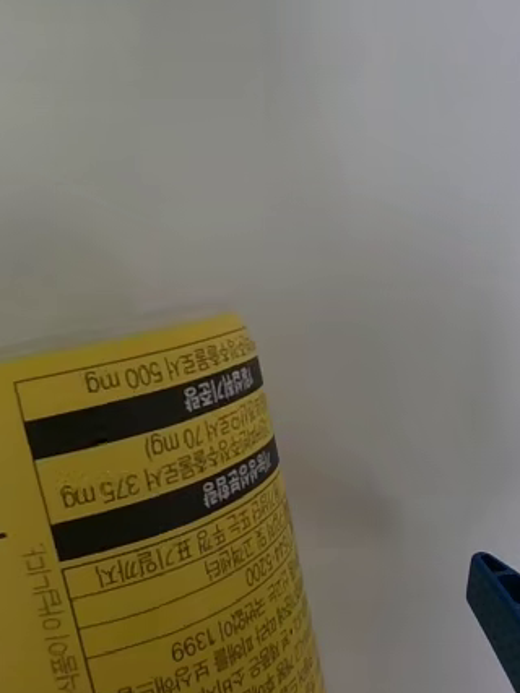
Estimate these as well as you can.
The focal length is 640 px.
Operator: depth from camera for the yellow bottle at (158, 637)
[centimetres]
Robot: 8.0 centimetres.
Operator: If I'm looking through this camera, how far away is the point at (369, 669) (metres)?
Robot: 0.152 metres.
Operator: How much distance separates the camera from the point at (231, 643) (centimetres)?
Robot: 8.5 centimetres.
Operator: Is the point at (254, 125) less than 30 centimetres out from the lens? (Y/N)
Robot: Y.
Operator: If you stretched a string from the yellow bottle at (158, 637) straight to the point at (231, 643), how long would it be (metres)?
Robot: 0.011 metres.
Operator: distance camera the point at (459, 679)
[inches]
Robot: 6.2 inches.
